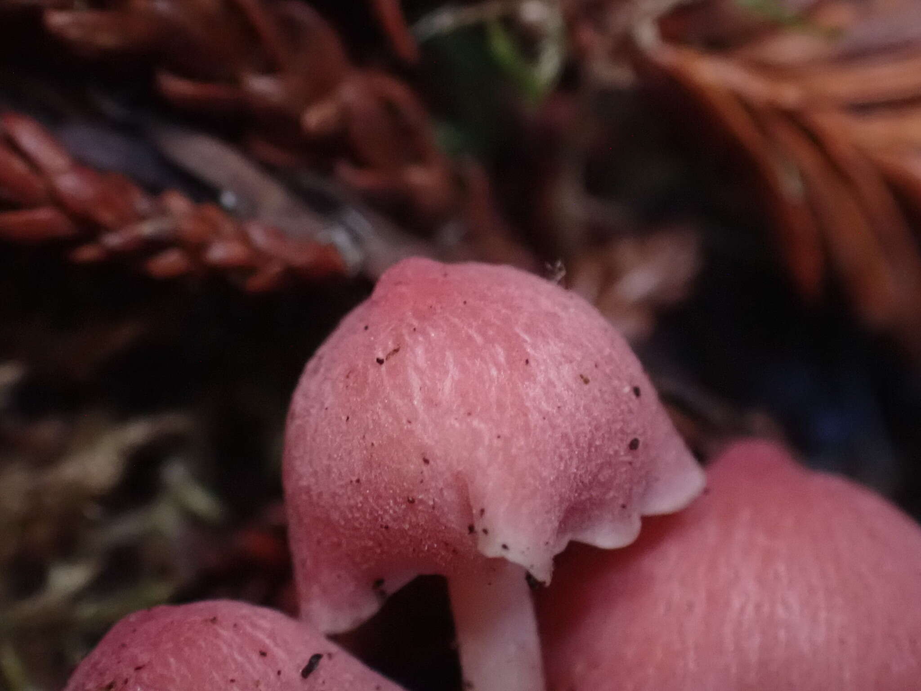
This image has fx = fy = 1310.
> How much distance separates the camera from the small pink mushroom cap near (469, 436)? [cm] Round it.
In this image, the depth of the small pink mushroom cap near (469, 436) is roughly 5 centimetres.
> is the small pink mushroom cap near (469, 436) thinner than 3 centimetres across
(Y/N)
Y
